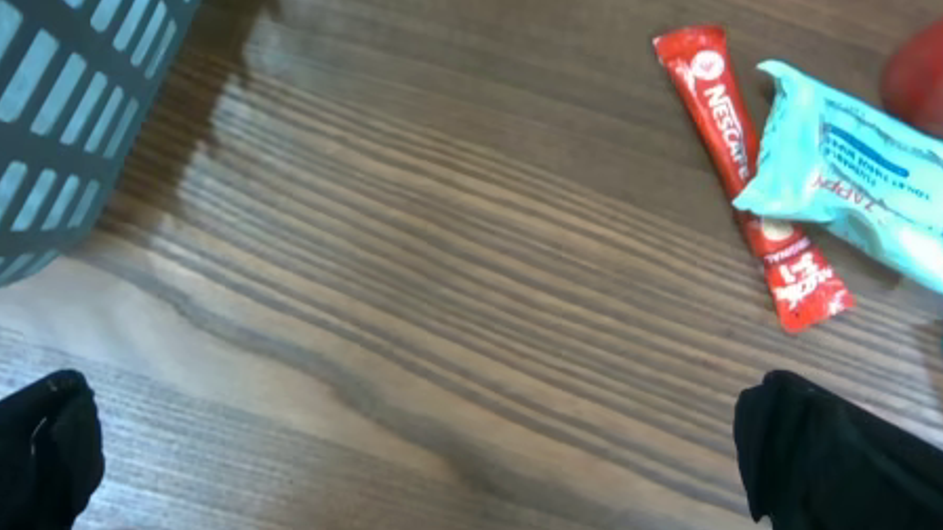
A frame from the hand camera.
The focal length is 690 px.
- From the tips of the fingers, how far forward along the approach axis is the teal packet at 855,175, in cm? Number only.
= 20.0
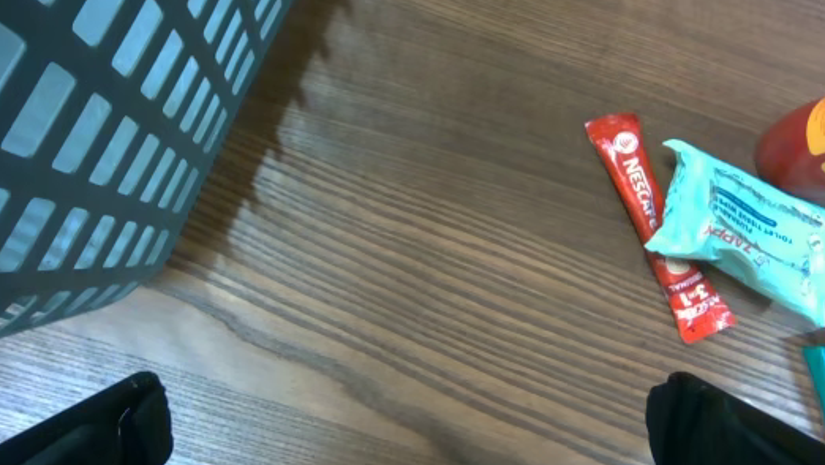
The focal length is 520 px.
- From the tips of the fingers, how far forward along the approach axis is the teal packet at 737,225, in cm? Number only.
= 20.0
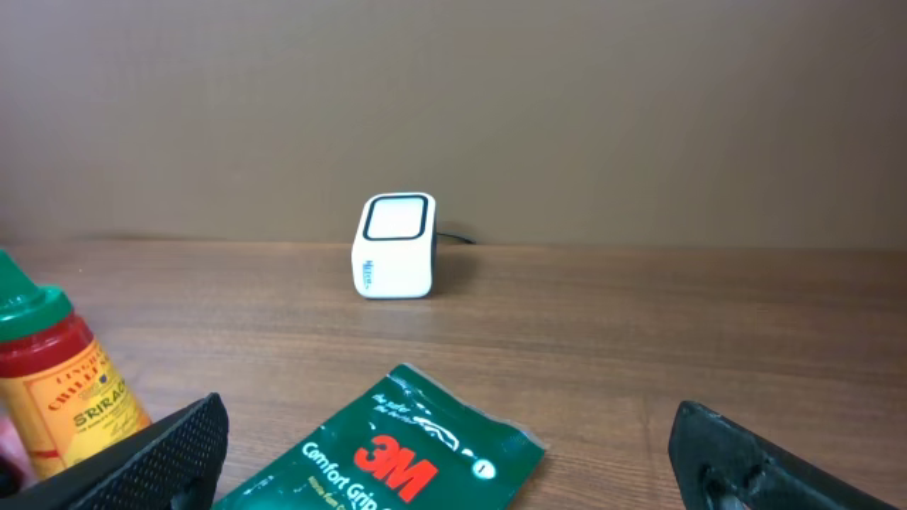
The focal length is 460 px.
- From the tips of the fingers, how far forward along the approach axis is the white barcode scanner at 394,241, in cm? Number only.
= 40.2
